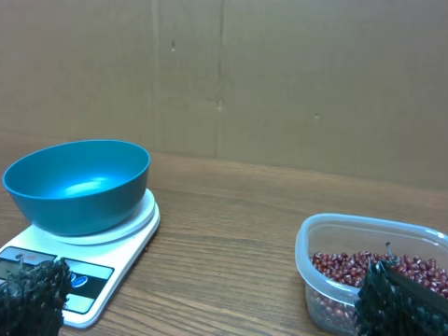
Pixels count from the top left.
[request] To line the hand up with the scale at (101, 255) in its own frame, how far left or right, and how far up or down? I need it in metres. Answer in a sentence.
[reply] The gripper should go 0.132 metres to the left and 0.160 metres down.
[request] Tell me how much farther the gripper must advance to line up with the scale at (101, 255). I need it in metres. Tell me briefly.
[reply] The scale: 0.195 metres.
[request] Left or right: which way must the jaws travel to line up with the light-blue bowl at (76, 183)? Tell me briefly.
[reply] Left, no doubt.
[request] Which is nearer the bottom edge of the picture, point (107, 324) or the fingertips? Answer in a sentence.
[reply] Point (107, 324) is closer to the bottom edge than the fingertips.
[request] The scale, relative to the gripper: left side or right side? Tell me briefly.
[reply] Left, as far as I can tell.
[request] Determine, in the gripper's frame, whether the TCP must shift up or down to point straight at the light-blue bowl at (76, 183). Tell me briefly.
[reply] It's down.
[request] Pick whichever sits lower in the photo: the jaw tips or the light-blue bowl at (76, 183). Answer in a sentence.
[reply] In the photo, the jaw tips appear lower than the light-blue bowl at (76, 183).
